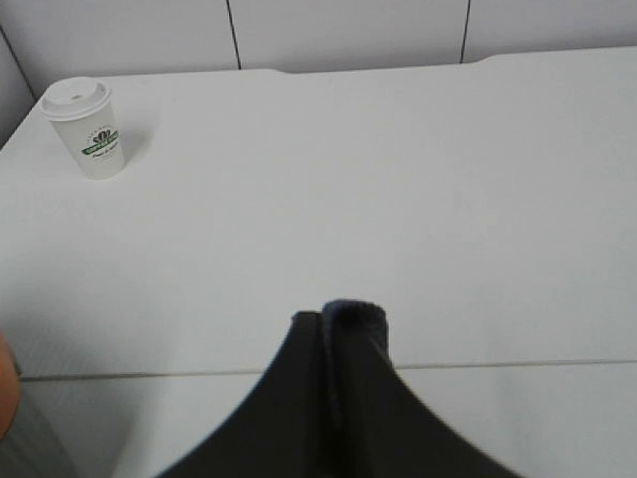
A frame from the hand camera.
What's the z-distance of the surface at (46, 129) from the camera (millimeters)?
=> Roughly 874 millimeters
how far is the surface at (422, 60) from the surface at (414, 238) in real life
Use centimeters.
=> Roughly 47 centimeters
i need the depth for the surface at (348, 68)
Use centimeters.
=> Roughly 98 centimeters
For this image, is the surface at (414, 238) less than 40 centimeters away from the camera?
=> No
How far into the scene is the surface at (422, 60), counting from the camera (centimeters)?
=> Roughly 96 centimeters
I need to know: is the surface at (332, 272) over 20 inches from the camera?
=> Yes
